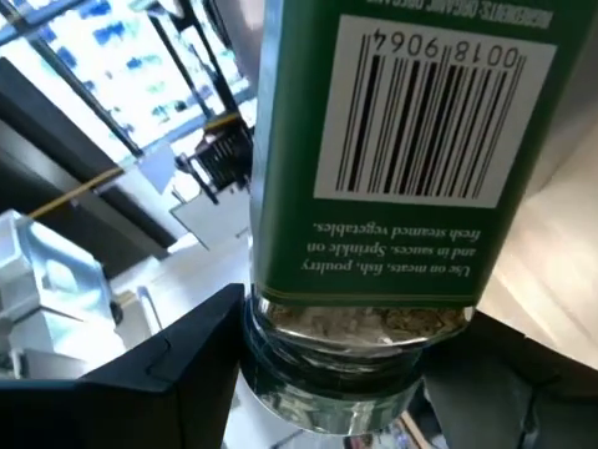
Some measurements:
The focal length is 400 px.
Input: What depth would a depth sensor at the camera report for the point at (x=343, y=339)? No need to be exact.
Output: I'd estimate 7 cm.
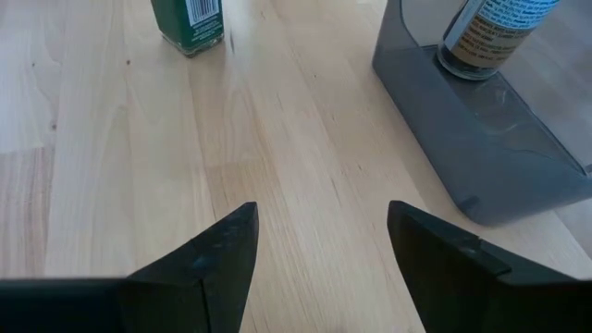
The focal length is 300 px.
Input: What depth would a depth sensor at the camera report for the point at (x=30, y=177)? No need to be exact.
Output: I'd estimate 19 cm.
